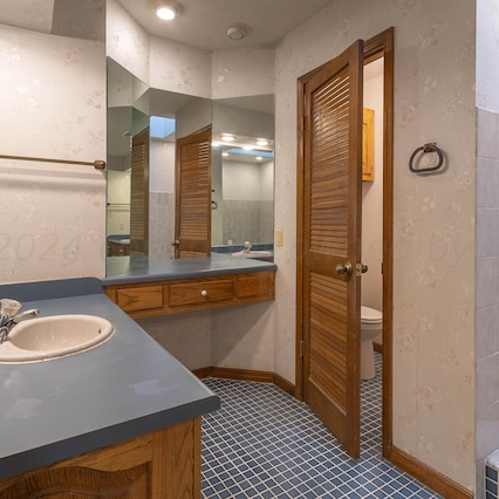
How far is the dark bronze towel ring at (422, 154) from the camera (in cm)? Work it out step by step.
Opposite edges: (408, 160), (446, 160)
Actual span ≈ 15.8 cm
Span in the image = 446 - 408 = 38 px
Focal length ≈ 380 px
Distance = focal length * actual span / span in the image = 380 * 15.8 / 38 = 158.0 cm
